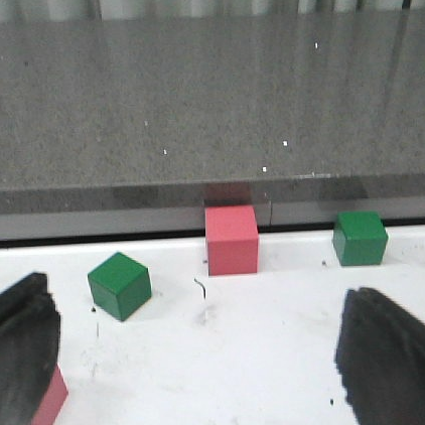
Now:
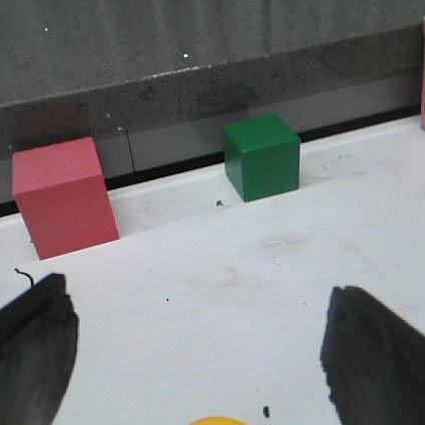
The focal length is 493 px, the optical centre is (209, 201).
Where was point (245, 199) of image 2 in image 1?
[341, 264]
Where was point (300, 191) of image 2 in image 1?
[381, 268]
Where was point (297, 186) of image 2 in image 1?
[379, 264]
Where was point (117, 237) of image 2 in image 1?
[255, 272]
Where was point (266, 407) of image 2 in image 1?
[332, 399]
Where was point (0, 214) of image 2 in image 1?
[183, 235]
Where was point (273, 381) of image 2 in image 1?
[338, 387]
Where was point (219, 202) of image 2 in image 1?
[323, 262]
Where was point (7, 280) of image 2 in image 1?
[190, 285]
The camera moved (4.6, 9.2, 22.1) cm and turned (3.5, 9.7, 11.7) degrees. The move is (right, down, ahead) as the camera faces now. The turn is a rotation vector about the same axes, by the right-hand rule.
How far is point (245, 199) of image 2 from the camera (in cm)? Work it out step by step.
Same point in image 1: (341, 264)
Lens distortion: small
Corrected for the turn = (341, 264) rotated by (-3.5, -9.7, -11.7) degrees = (269, 273)
Parallax in y = 273 - 199 = 74 px
Pixels from centre = 273 - 201 = 72 px
Depth = (focal length * move down - pixels from centre * move ahead) / parallax = (493 * 9.2 - 72 * 22.1) / 74 = (4535.6 - 1591.2) / 74 = 2944.4 / 74 = 39.8 cm
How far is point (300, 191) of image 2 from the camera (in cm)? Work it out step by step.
Same point in image 1: (381, 268)
Lens distortion: small
Corrected for the turn = (381, 268) rotated by (-3.5, -9.7, -11.7) degrees = (306, 268)
Parallax in y = 268 - 191 = 77 px
Pixels from centre = 268 - 201 = 67 px
Depth = (focal length * move down - pixels from centre * move ahead) / parallax = (493 * 9.2 - 67 * 22.1) / 77 = (4535.6 - 1480.7) / 77 = 3054.9 / 77 = 39.7 cm
